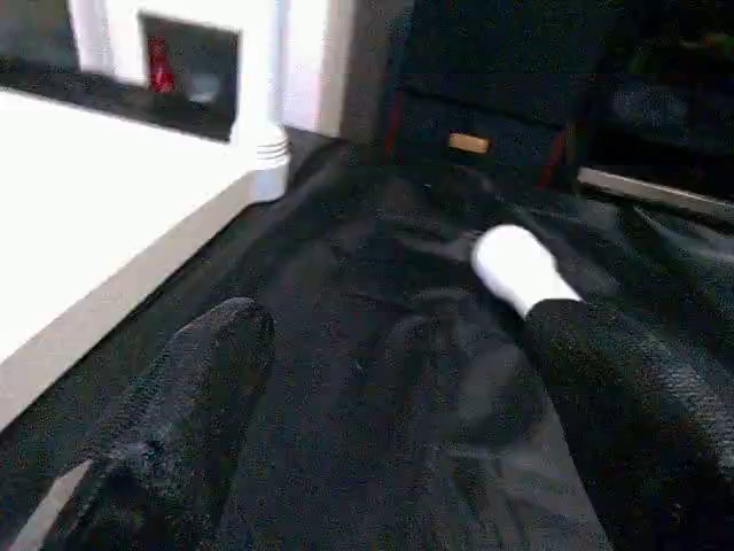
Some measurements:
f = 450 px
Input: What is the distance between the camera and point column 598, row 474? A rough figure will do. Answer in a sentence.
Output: From the viewpoint of this photo, point column 598, row 474 is 8 centimetres away.
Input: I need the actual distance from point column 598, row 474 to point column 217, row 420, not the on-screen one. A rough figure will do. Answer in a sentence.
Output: The 3D distance between point column 598, row 474 and point column 217, row 420 comes to 7 centimetres.
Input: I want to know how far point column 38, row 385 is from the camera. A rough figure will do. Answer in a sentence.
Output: From where the picture was taken, point column 38, row 385 is about 22 centimetres away.
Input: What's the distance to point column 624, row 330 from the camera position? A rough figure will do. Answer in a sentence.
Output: Along the camera's viewing axis, point column 624, row 330 is 8 centimetres out.
